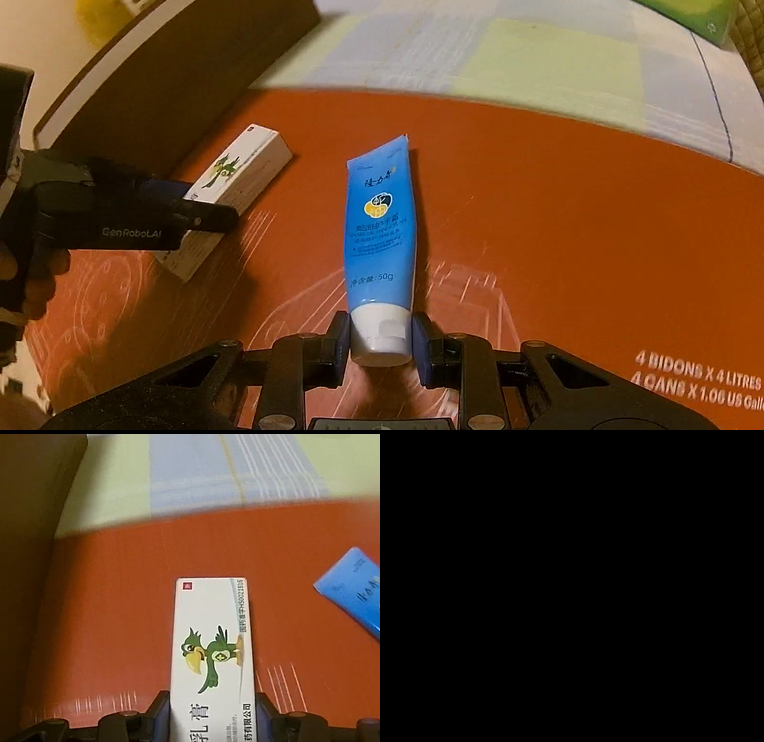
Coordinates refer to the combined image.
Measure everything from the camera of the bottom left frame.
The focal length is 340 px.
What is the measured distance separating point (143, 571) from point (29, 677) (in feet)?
0.331

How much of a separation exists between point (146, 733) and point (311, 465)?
0.274 meters

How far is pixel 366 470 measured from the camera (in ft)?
0.920

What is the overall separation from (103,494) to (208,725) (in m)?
0.209

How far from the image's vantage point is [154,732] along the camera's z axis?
0.334 feet

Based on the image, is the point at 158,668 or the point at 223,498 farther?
the point at 223,498

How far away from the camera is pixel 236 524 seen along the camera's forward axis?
0.791 ft

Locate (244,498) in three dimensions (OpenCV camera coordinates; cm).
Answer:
(4.2, -7.1, 25.6)

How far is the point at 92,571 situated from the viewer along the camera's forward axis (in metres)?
0.224

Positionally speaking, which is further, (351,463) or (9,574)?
(351,463)

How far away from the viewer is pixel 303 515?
24.5cm

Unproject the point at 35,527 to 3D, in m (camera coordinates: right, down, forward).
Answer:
(-0.104, -0.042, 0.206)

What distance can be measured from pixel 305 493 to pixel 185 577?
5.02 inches

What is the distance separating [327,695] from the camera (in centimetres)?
16.7

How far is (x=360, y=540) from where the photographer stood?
230 mm

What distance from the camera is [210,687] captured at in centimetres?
13.8

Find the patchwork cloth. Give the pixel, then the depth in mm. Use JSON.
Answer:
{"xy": [268, 446], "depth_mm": 299}

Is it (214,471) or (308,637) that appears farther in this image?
(214,471)
